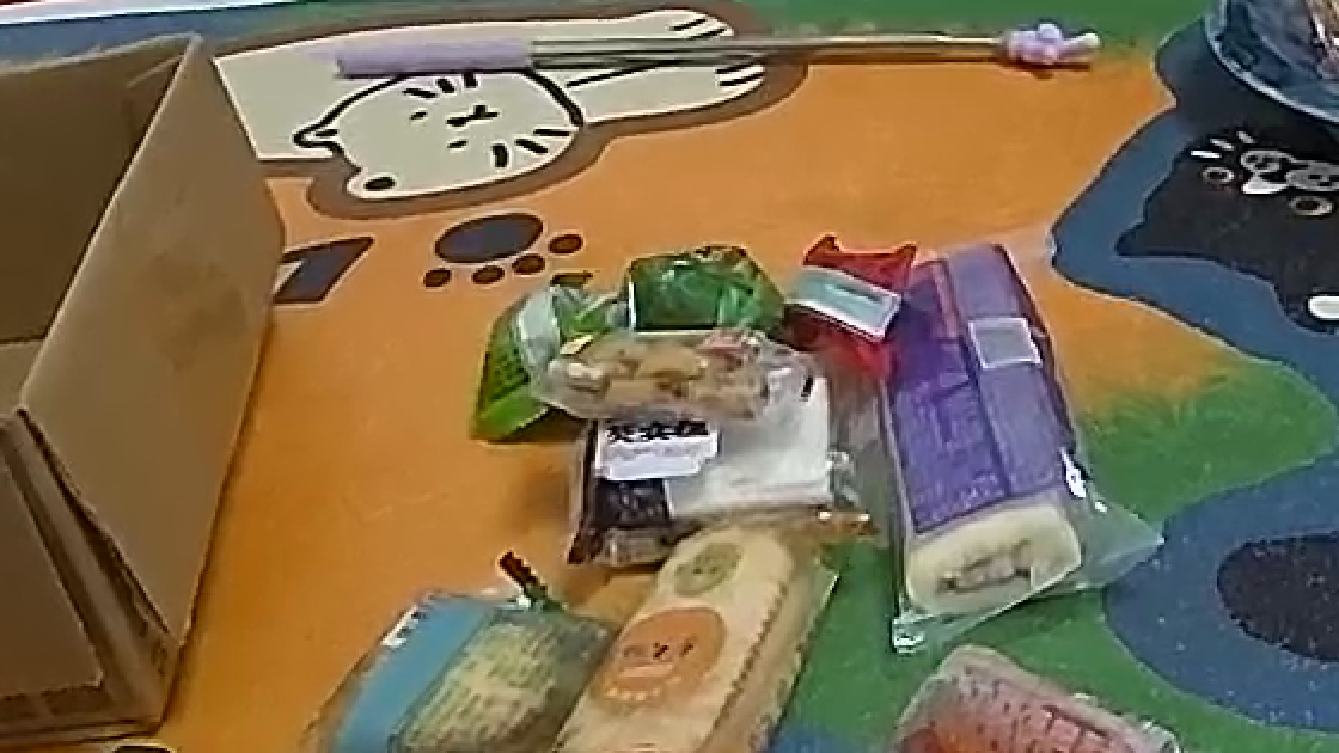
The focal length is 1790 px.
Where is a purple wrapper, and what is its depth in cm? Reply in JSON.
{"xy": [971, 371], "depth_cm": 44.5}
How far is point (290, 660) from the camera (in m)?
0.439
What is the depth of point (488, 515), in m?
0.477
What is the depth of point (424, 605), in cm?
41.9
